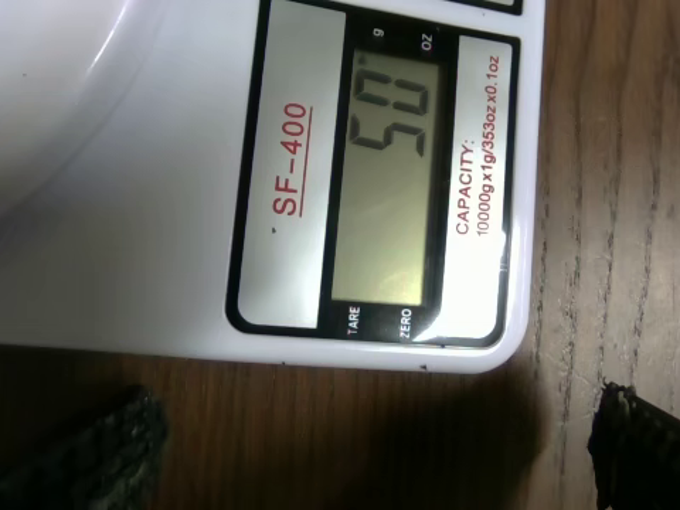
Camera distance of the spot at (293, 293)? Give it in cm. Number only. 9.1
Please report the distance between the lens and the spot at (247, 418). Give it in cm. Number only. 10.9
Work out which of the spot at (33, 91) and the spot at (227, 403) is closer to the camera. spot at (33, 91)
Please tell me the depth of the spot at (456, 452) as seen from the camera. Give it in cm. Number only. 10.7
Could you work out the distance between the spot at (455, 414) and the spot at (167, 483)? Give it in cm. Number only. 6.8
